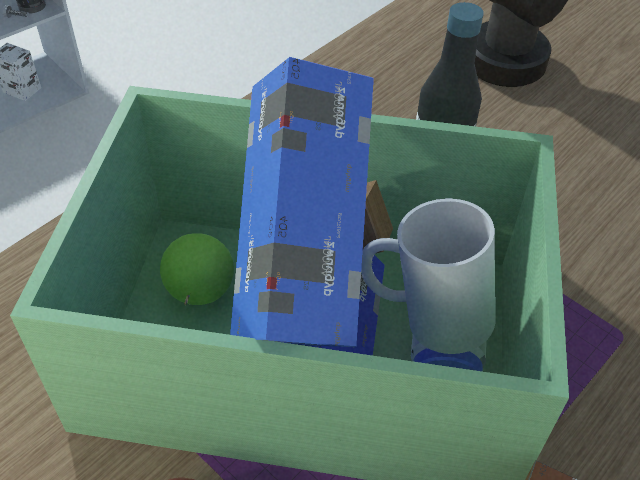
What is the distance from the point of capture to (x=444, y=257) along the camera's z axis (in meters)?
0.656

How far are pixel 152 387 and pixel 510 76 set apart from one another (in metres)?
0.628

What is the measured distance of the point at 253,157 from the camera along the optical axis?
1.888 ft

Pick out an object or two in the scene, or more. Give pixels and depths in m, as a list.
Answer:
- mug (443,290): 0.581 m

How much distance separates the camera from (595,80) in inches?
39.61

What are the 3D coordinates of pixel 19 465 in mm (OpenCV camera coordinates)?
(-250, 188, 643)

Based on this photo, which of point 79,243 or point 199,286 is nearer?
point 79,243

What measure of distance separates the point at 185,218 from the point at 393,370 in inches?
14.71

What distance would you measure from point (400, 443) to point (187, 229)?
1.137ft

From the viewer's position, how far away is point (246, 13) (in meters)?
2.379

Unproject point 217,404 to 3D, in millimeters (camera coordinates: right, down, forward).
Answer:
(-77, 124, 581)

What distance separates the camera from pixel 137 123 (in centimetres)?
70.6

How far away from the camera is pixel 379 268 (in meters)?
0.719

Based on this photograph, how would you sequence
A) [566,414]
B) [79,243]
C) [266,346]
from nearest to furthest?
[266,346]
[79,243]
[566,414]

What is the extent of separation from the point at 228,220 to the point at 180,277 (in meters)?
0.121

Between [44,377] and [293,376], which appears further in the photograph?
[44,377]

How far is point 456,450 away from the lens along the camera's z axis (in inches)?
22.68

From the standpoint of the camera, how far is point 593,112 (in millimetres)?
963
